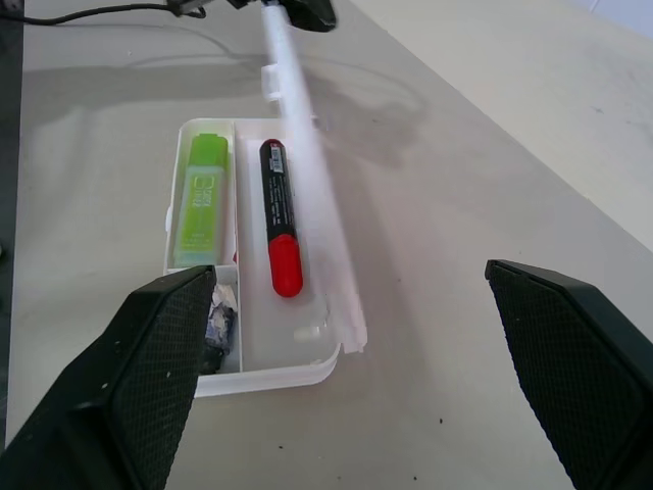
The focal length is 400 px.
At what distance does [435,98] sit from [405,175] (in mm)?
120

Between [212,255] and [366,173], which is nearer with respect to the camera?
[212,255]

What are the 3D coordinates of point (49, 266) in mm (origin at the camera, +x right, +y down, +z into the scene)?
(-150, 12, 220)

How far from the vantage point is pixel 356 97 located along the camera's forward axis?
0.36 metres

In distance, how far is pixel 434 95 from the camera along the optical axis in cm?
37.4

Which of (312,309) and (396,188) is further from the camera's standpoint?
(396,188)

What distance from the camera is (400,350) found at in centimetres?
20.5

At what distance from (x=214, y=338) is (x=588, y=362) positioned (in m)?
0.17

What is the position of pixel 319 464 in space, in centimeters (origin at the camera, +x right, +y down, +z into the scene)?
(0.0, 9.3, 16.8)

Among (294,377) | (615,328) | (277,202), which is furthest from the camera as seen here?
(277,202)

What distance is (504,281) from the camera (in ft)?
0.31

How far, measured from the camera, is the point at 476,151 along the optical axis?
32.4 cm

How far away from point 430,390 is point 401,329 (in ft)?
0.12

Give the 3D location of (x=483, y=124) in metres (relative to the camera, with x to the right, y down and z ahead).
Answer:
(0.142, -0.106, 0.351)

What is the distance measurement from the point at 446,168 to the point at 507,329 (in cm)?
23.2

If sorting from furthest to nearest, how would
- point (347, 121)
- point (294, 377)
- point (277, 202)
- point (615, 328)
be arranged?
point (347, 121) > point (277, 202) > point (294, 377) > point (615, 328)

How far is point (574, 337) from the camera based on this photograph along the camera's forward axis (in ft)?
0.22

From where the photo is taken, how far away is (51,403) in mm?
56

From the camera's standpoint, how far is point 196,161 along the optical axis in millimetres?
264

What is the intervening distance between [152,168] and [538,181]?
28.5 cm

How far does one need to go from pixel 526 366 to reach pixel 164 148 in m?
0.28

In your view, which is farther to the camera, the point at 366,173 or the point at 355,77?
the point at 355,77

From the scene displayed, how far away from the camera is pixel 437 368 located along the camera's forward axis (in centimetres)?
19.7
